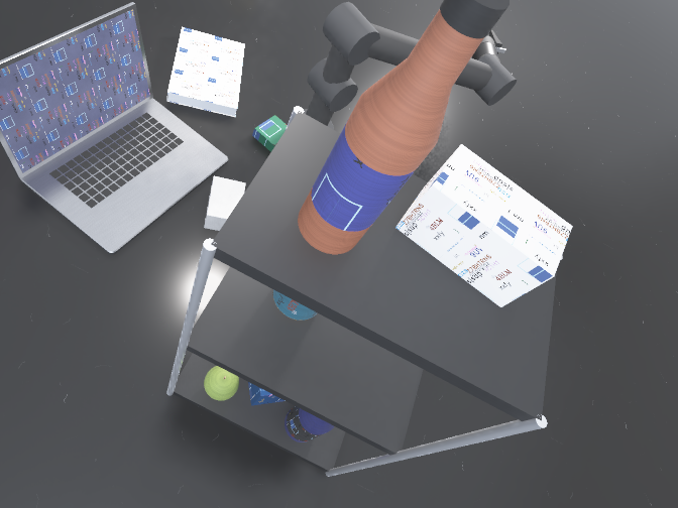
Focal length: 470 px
The range from the camera to the box at (486, 228) is 0.404m.
In camera coordinates, the book at (207, 73) has a depth of 1.162m.
The distance separating the box at (486, 228) and the spot at (558, 259) is roughly 0.068m.
For the laptop at (94, 129) versus the spot at (558, 259), closer to the camera is the spot at (558, 259).
The distance between the camera and the bottle at (393, 128) comes out to 0.296m.
